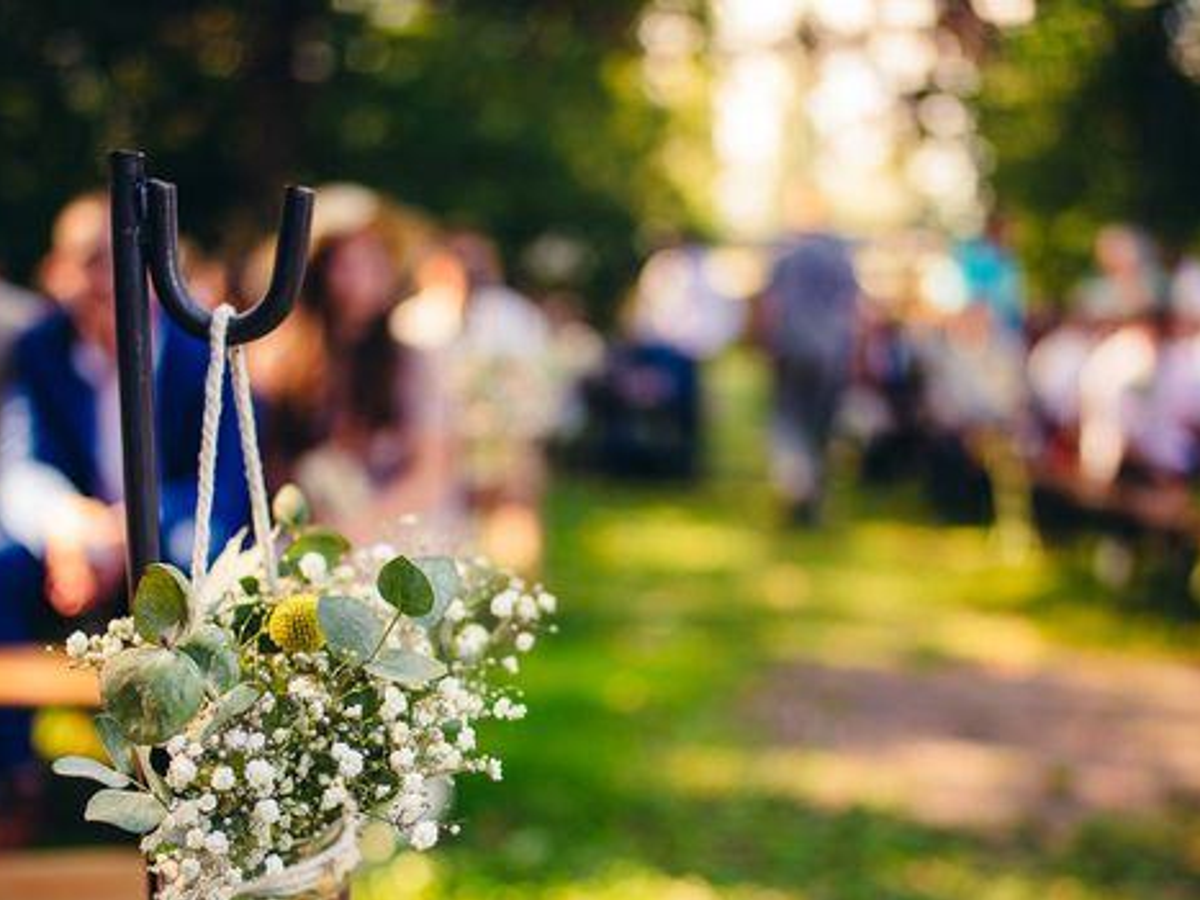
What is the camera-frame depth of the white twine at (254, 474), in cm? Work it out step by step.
Edges: (230, 305), (197, 597)
Actual span parallel to the image plane ≈ 28.5 cm
Apparent span = √((230 - 197)² + (597 - 305)²) = 294 px
Focal length ≈ 1480 px
Distance from the camera = focal length × actual span / apparent span = 1480 × 28.5 / 294 = 143.5 cm
